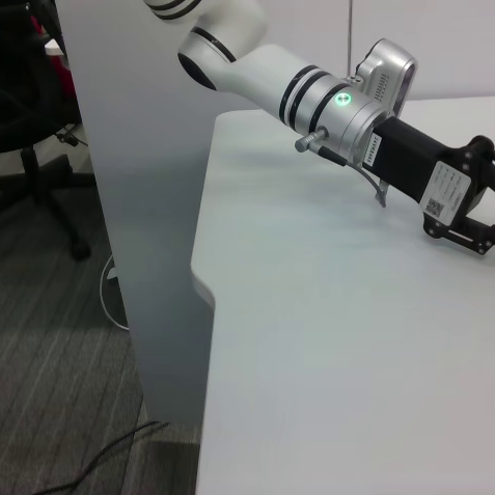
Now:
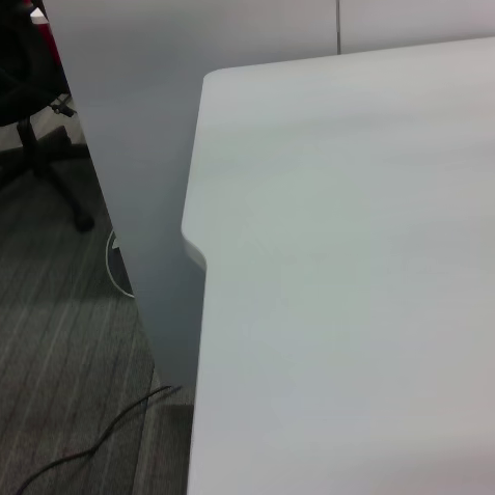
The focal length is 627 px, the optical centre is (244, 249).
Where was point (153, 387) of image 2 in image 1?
[140, 422]
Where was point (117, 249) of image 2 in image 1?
[114, 279]
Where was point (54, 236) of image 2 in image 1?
[49, 262]
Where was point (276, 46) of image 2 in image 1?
hidden
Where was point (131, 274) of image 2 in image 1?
[127, 306]
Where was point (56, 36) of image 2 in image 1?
[74, 71]
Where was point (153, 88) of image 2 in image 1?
[164, 126]
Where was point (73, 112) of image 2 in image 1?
[78, 142]
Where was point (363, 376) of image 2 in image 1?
[369, 424]
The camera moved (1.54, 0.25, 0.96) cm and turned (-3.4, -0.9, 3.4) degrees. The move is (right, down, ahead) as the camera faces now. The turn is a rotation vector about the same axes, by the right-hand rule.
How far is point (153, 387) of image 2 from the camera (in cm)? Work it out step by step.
In image 1: (140, 422)
Lens distortion: small
With the camera's turn undone = (140, 422) rotated by (3.4, 0.9, -3.4) degrees = (161, 388)
Shift in x = 161 - 153 = 8 px, too small to triangulate
Depth ~ 138.4 cm
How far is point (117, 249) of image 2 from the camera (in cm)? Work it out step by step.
In image 1: (114, 279)
Lens distortion: small
With the camera's turn undone = (114, 279) rotated by (3.4, 0.9, -3.4) degrees = (125, 249)
Shift in x = 125 - 117 = 8 px, too small to triangulate
Depth ~ 183.2 cm
